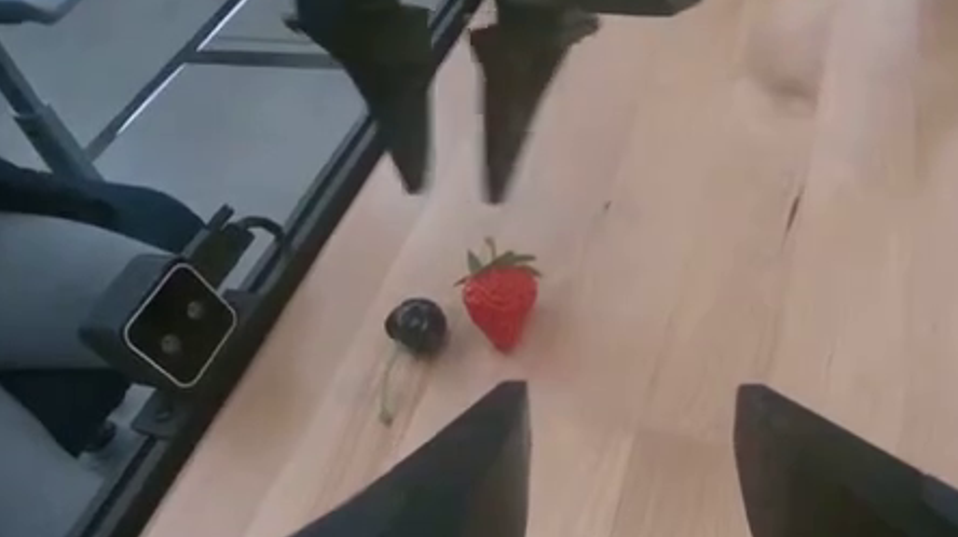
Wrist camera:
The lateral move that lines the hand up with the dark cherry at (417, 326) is 8 cm left.
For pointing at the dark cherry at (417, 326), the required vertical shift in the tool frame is down.
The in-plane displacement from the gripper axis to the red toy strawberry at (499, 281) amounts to 4 cm left and 4 cm down.
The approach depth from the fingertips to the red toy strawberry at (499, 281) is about 18 cm.
